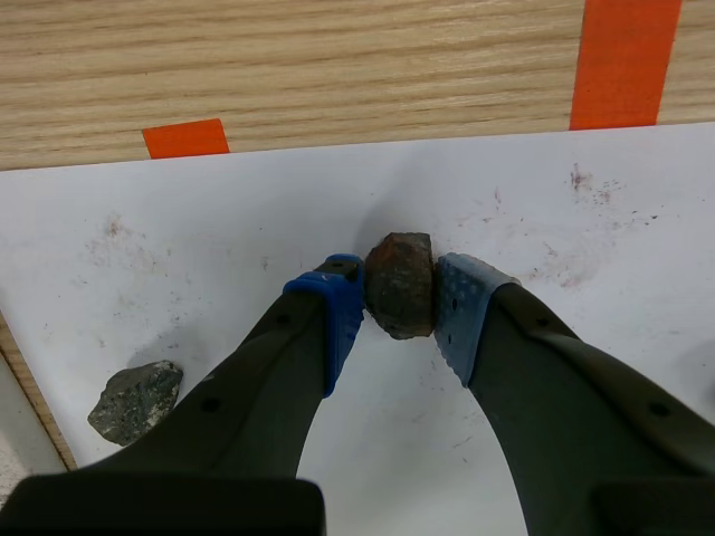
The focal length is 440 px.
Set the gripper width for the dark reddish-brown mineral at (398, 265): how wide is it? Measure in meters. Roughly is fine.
0.02

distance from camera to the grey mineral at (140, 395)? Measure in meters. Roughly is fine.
0.12

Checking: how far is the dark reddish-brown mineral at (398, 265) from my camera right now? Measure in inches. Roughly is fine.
5

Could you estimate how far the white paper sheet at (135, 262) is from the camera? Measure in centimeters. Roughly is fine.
12

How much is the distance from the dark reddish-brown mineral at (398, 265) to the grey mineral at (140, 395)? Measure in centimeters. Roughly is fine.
8

